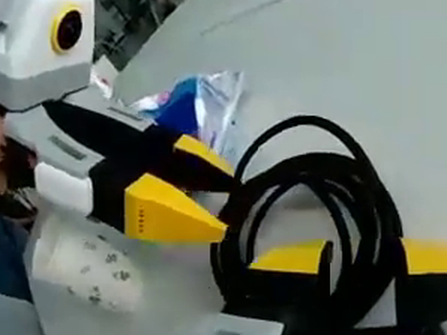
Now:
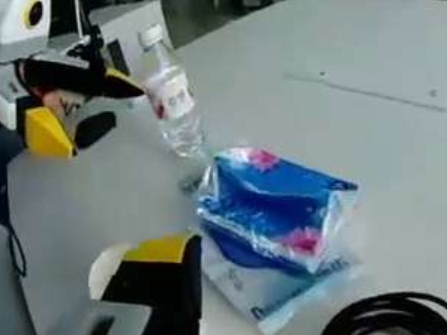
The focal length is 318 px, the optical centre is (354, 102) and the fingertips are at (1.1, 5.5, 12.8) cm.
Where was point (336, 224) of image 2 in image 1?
[224, 111]
